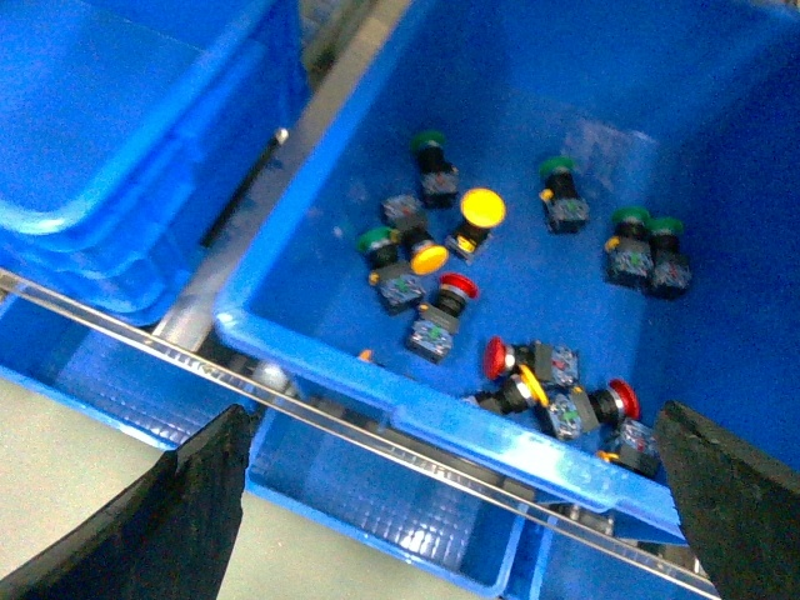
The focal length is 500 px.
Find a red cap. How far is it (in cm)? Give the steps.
Position in the image: (620, 386)
Endpoints: (616, 379), (639, 419)
Size in the image = √((639 - 616)² + (419 - 379)²) = 46 px
Physical size ≈ 3.7 cm
Depth = focal length × physical size / size in the image = 500 × 3.7 / 46 = 40.2 cm
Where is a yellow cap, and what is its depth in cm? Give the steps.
Position in the image: (481, 205)
Endpoints: (463, 198), (503, 218)
Size in the image = √((503 - 463)² + (218 - 198)²) = 45 px
Physical size ≈ 3.9 cm
Depth = focal length × physical size / size in the image = 500 × 3.9 / 45 = 43.3 cm
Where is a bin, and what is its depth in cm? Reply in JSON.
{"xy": [670, 99], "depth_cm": 52.4}
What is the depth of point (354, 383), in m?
0.241
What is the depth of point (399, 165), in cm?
48.7
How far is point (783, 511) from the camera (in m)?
0.072
